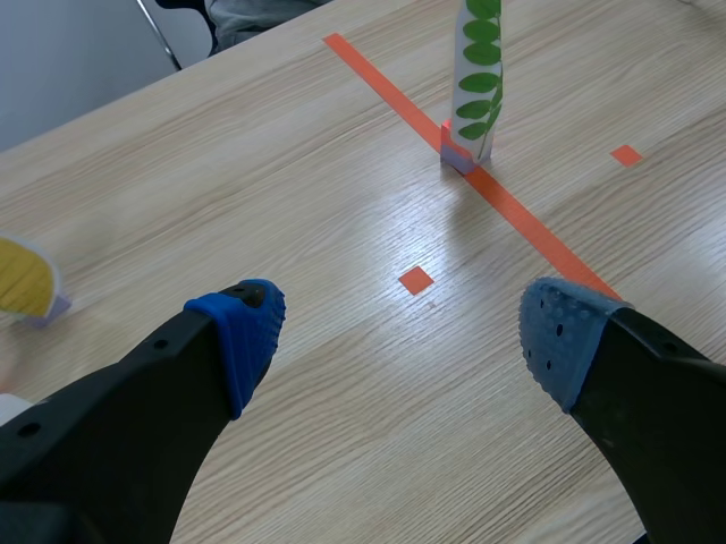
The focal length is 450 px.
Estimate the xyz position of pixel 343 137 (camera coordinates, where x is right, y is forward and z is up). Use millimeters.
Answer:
(-23, 430, 140)

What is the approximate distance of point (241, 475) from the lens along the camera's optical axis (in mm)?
288

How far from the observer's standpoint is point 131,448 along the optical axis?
7.7 cm

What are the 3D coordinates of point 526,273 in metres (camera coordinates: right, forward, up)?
(0.121, 0.336, 0.006)

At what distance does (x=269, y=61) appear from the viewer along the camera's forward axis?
19.87 inches

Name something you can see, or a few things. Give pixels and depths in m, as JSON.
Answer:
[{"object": "leaf card", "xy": [477, 70], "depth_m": 0.308}, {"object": "yellow card", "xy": [23, 280], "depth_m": 0.322}]

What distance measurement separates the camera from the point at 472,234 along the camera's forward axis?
0.36 metres

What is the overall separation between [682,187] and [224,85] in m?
0.46

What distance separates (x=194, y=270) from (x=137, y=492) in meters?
0.32

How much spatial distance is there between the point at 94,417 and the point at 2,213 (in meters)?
0.49

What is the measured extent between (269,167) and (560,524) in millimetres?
364

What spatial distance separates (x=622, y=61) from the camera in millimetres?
438

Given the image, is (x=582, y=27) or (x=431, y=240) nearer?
(x=431, y=240)

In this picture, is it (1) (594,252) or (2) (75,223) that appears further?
(2) (75,223)

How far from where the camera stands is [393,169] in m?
0.40

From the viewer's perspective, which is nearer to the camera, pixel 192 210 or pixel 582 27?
pixel 192 210

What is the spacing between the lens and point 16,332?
0.36 metres

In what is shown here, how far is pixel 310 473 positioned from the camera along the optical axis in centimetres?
28.4
